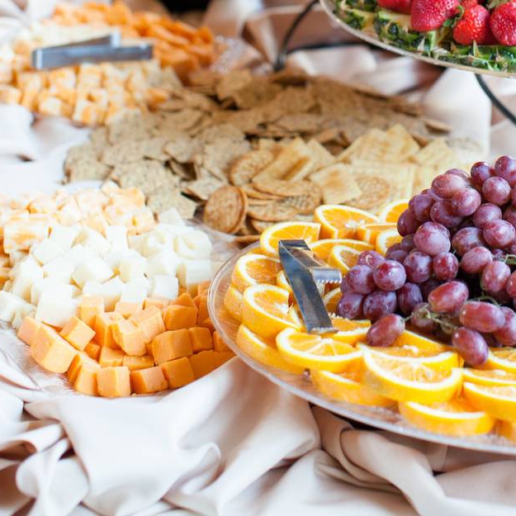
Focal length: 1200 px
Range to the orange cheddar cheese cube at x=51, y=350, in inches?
29.7

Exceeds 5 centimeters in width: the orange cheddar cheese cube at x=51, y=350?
Nope.

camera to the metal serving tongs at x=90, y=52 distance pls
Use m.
1.156

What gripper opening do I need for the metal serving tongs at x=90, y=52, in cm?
2.2

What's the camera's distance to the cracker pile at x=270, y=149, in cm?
105.7

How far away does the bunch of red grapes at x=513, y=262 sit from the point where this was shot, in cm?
69.3

